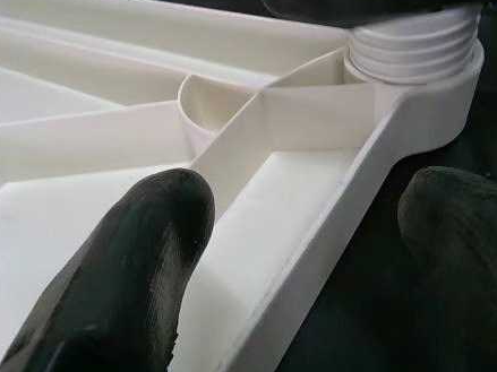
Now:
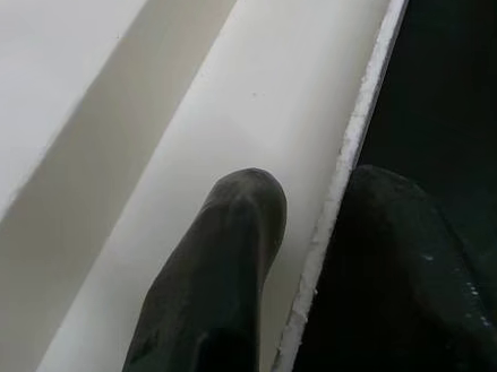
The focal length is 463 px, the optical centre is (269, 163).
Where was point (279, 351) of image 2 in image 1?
on the gripper
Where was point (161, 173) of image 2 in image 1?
hidden
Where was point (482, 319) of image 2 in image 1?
on the gripper
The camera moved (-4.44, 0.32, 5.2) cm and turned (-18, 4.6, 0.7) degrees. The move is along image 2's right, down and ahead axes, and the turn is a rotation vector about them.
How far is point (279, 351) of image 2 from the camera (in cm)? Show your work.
In image 1: it moves with the camera, so can't triangulate
Depth by eye: about 7.3 cm
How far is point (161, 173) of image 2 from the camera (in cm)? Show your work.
In image 1: hidden, so can't triangulate
Depth by eye: about 15.8 cm
